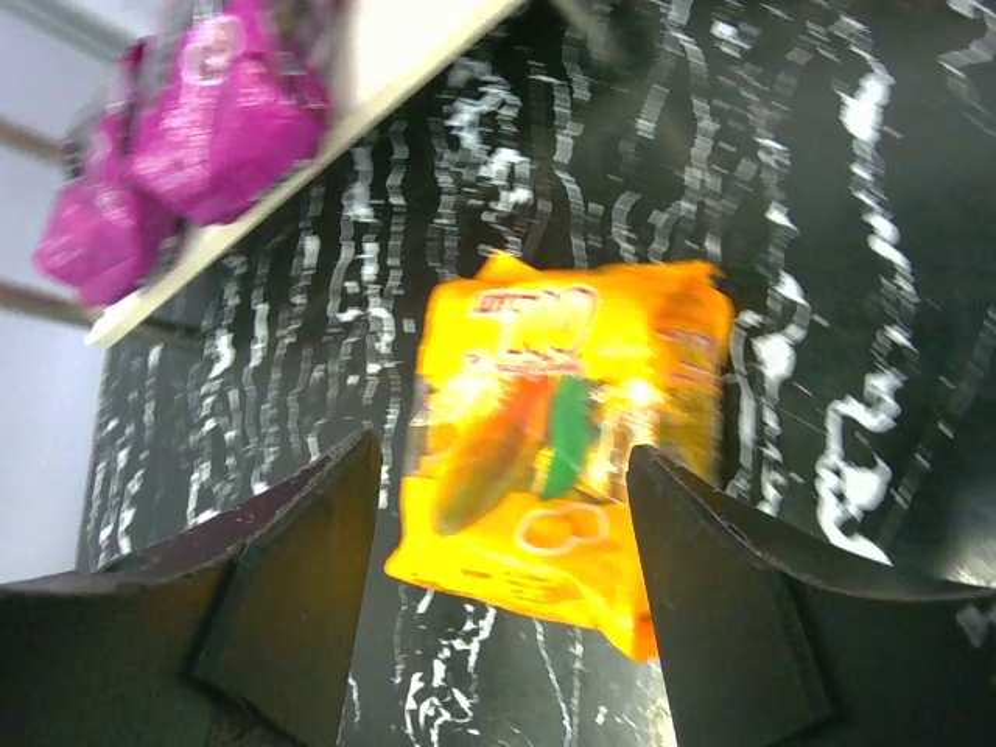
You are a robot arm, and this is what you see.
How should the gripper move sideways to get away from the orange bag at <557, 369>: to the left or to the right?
Left.
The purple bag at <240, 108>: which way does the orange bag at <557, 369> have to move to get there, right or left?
Left.
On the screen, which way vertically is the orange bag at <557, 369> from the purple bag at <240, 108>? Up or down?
Down.
